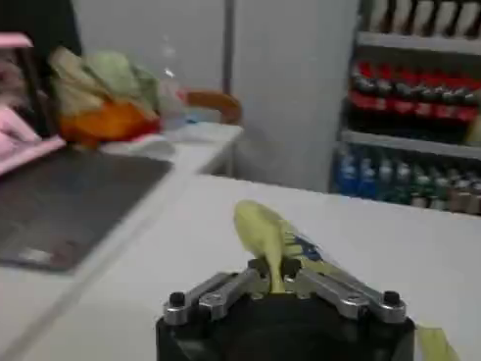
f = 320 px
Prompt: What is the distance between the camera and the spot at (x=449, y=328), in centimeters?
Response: 33.6 cm

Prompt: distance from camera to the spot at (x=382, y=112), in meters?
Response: 1.213 m

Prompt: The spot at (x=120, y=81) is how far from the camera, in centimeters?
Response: 81.4 cm

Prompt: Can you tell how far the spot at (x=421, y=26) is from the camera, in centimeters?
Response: 110.2 cm

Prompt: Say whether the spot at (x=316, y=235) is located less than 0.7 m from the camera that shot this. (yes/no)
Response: Yes

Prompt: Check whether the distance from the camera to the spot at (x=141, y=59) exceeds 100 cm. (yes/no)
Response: Yes

